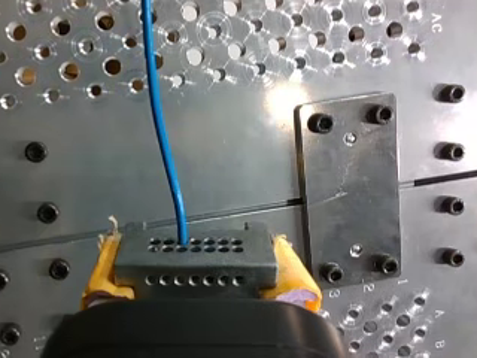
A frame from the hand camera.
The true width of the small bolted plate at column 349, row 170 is 5.0cm.
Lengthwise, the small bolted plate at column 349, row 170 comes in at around 10.0cm.
